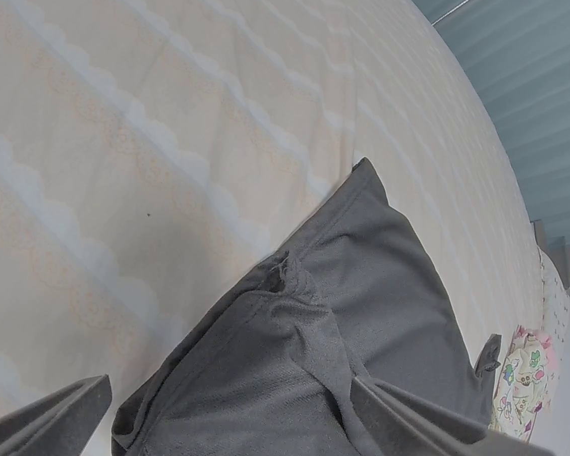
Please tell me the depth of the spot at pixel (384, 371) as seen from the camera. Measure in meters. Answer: 0.209 meters
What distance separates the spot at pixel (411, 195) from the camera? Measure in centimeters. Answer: 30.2 centimeters
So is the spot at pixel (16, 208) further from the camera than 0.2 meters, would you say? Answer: no
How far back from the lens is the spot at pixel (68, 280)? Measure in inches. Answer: 3.9 inches
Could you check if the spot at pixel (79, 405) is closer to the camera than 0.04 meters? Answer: no
